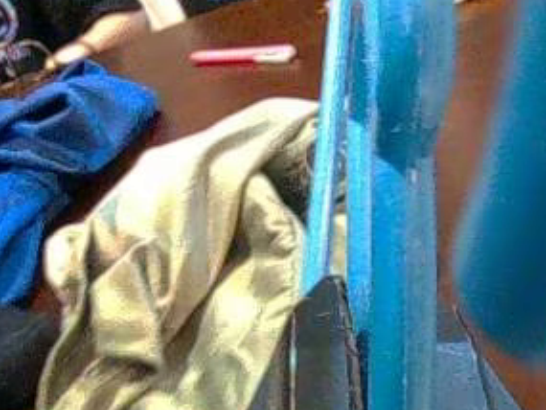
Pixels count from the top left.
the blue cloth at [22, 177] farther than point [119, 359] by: 194 mm
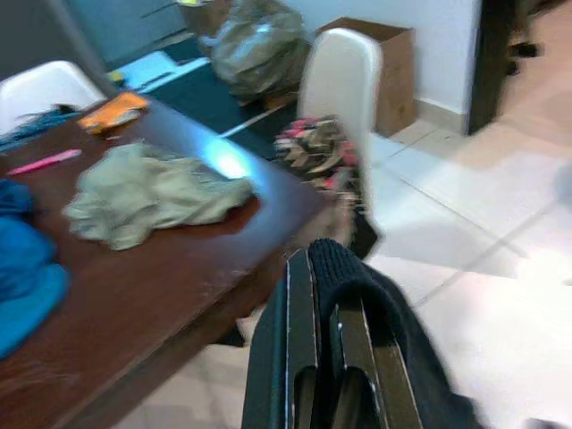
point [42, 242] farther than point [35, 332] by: 103 mm
